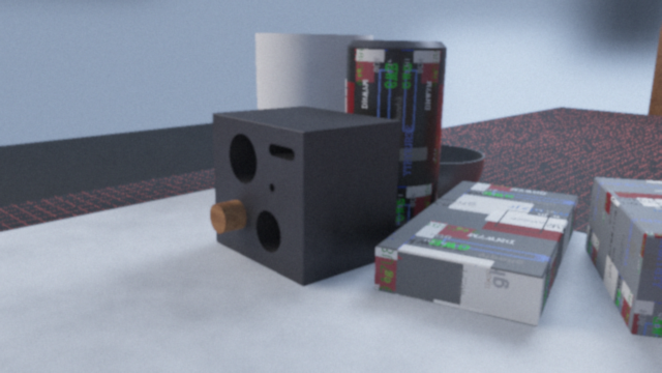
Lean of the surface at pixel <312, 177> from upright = 0 deg
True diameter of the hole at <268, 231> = 0.9 inches
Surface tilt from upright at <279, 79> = 1 deg
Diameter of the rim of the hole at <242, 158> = 1.1 inches
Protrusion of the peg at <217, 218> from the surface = 0.5 inches
